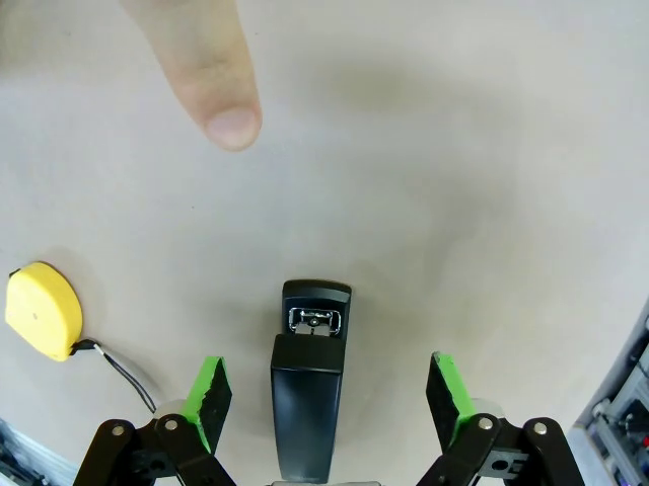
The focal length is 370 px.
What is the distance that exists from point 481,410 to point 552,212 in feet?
0.357

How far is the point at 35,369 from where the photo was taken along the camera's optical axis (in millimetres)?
222

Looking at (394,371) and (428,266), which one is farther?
(394,371)

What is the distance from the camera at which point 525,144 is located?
0.147 metres

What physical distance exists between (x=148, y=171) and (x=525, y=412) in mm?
264

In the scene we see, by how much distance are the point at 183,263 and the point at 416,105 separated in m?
0.134

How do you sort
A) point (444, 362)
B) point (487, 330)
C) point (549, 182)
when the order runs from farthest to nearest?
point (487, 330), point (549, 182), point (444, 362)

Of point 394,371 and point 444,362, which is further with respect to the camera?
point 394,371

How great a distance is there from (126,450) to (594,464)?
1725 millimetres

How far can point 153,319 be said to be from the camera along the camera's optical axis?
19.1 centimetres

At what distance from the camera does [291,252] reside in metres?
0.172

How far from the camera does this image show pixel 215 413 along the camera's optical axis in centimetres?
11.2

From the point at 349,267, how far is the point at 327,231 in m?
0.021

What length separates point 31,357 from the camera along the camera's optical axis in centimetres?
21.8

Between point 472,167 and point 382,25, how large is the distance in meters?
0.074

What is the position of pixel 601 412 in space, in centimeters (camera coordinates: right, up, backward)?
(126.1, -73.3, -121.2)

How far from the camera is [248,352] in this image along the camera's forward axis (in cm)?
19.4

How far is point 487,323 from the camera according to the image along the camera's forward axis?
0.179 meters

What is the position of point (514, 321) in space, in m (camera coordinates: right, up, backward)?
(0.103, -0.038, -0.178)

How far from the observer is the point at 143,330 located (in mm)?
195

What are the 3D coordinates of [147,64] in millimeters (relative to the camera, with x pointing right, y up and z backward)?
(-83, 88, -144)

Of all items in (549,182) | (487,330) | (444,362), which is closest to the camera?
(444,362)
